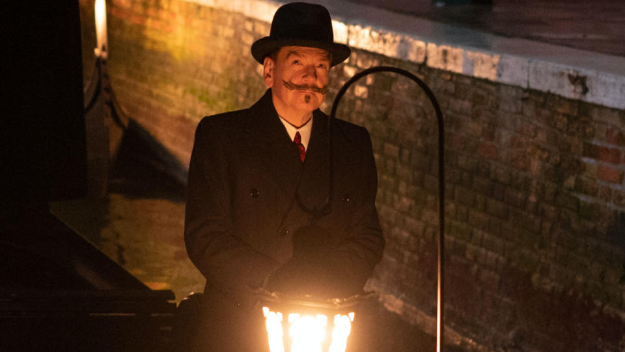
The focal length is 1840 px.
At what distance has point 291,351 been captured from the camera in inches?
182

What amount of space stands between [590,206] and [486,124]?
167 centimetres

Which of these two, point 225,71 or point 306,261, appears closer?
point 306,261

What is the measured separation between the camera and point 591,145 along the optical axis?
11.2m

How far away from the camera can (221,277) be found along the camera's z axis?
5.33m

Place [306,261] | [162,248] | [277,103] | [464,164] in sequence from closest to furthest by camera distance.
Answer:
[306,261] < [277,103] < [464,164] < [162,248]

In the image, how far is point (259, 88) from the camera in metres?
18.9

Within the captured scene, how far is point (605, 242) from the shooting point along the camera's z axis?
442 inches

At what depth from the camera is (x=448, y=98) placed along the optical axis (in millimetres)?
13508

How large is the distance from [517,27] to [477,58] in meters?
7.42

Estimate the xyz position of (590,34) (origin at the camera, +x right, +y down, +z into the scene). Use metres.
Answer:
(2.93, -1.49, 19.30)

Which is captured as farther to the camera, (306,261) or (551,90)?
(551,90)

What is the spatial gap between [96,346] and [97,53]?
13146 millimetres

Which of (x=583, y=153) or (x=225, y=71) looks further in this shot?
(x=225, y=71)

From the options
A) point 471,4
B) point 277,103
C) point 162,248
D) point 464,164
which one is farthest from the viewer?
point 471,4

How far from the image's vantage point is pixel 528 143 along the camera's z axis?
12234 millimetres

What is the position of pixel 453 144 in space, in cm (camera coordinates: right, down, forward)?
(104, -23, 1359)

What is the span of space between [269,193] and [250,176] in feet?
0.26

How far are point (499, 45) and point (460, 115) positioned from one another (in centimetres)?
67

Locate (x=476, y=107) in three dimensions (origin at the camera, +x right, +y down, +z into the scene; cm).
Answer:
(117, -48, 1303)

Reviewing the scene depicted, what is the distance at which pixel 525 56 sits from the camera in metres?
12.1

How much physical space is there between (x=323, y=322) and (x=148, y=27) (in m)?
18.7

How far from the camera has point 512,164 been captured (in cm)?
1255
